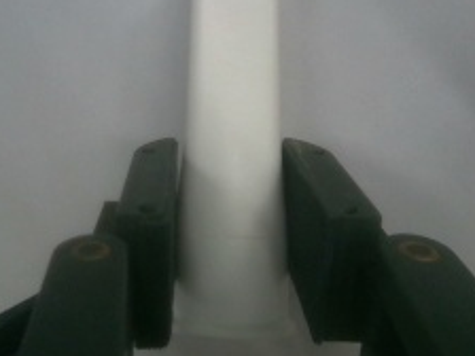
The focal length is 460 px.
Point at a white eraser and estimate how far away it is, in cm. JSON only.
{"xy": [232, 102], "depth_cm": 8.0}
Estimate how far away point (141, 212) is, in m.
0.066
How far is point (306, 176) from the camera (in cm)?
7.4
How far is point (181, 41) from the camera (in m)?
0.121
